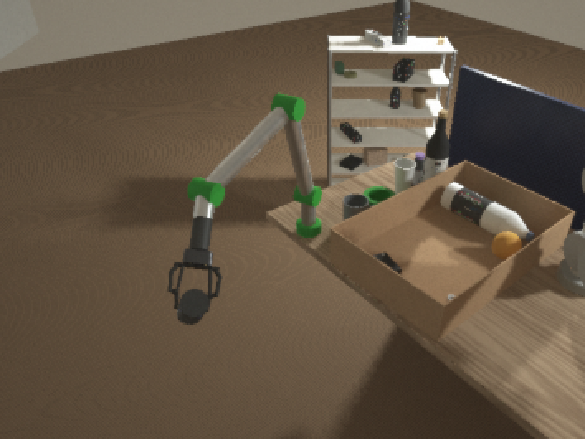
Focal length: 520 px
Which one's further back, the surface at (x=565, y=329) or the bottle at (x=483, y=212)? bottle at (x=483, y=212)
What distance is the surface at (x=519, y=167) from the camera at, in centimeters? Number only. 188
Guess how far the surface at (x=532, y=263) is from the lens. Use centimeters. Number only. 140
For this image, is the camera closer to the surface at (x=228, y=160) or not, when compared with the surface at (x=402, y=207)? yes
Let me know the depth of the surface at (x=369, y=193). Use centimeters. Number only. 170
